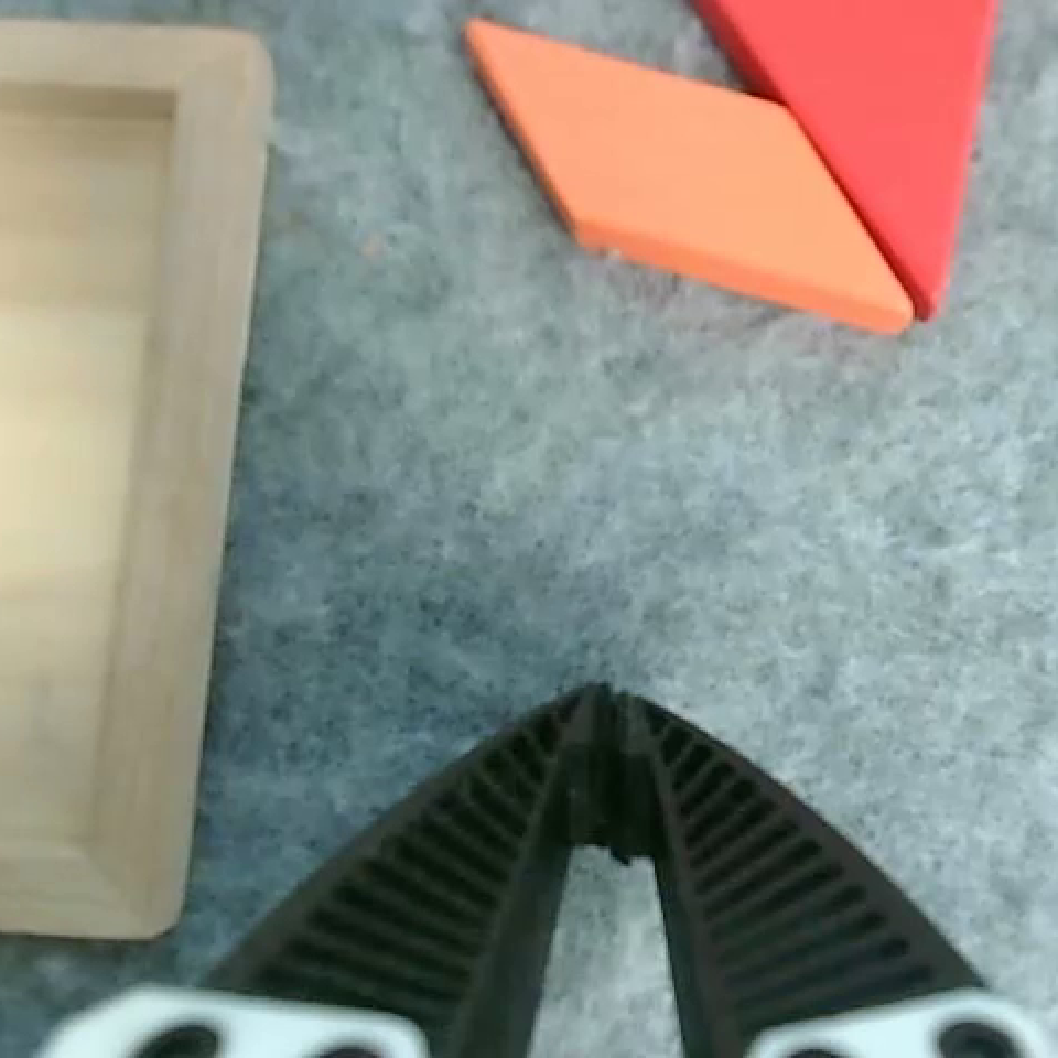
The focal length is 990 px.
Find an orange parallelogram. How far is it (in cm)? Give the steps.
Location: (682, 175)
Endpoints: (662, 267), (714, 87)
Span in pixels = √((714 - 662)² + (267 - 87)²) = 187 px
Actual span ≈ 2.6 cm
Depth = focal length · actual span / span in pixels = 990 · 2.6 / 187 = 13.8 cm
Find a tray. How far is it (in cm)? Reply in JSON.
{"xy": [109, 144], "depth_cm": 14.2}
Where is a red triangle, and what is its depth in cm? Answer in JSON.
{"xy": [882, 78], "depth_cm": 14.1}
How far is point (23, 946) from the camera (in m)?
0.129
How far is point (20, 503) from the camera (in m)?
0.135
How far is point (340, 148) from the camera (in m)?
0.146
